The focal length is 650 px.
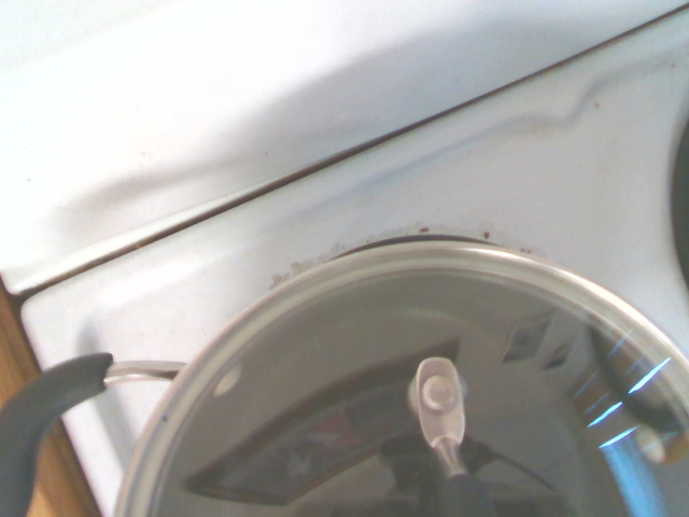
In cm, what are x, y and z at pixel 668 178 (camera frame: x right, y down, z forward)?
(14.9, -3.4, 30.4)

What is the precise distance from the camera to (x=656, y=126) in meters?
0.306

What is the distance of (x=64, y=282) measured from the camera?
270 mm

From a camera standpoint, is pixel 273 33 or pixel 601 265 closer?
pixel 273 33

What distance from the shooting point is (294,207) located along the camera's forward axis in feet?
0.921

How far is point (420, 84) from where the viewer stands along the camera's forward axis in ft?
0.893

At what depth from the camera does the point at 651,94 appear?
1.007ft

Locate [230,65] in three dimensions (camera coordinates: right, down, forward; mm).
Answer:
(-38, -62, 216)

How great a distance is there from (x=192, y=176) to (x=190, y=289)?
0.156ft

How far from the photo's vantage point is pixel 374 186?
0.289 metres

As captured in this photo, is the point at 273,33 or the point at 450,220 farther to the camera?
the point at 450,220

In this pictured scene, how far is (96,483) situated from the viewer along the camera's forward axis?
267 mm

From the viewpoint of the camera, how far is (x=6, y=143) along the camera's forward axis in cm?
20.3

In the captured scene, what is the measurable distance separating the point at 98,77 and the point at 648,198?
0.239 meters

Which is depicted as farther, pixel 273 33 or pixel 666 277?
pixel 666 277

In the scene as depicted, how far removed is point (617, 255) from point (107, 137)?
0.220 metres

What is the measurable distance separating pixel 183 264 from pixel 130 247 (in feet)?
0.080

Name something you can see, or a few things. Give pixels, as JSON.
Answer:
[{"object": "dark pot handle", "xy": [44, 399]}, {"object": "lid", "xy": [322, 355]}]
